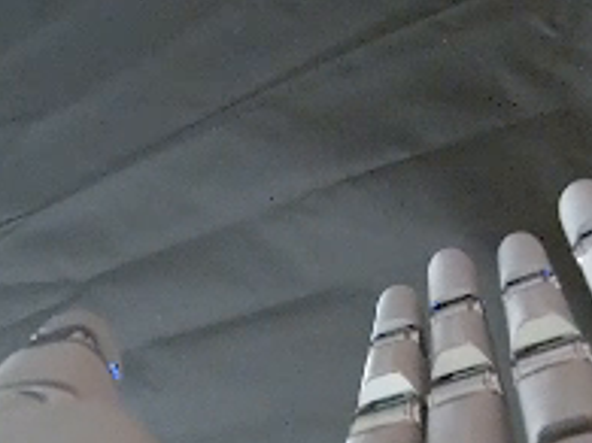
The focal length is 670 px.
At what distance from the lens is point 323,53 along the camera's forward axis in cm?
64.8

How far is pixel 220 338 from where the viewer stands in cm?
68.7

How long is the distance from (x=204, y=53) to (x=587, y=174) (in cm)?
37.6

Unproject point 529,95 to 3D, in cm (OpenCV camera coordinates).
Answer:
(20.1, -9.6, 57.8)

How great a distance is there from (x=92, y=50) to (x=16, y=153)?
0.455ft

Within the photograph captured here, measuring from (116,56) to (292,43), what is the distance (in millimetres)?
194

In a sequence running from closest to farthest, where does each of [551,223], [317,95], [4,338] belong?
[551,223]
[317,95]
[4,338]

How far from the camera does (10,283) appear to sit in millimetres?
785

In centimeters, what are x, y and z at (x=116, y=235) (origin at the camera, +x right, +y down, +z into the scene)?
(-18.5, 1.7, 73.3)

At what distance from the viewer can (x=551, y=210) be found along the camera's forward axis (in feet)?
1.857

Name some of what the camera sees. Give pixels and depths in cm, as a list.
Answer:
- dark curtain (277, 89): 66.4 cm

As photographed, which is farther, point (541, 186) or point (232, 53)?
point (232, 53)

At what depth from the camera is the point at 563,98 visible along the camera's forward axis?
568mm

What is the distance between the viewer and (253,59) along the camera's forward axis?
675 mm

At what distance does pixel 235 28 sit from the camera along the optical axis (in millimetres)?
683

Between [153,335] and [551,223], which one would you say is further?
[153,335]

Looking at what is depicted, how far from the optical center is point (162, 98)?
2.340ft

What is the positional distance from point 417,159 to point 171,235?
26.3 centimetres
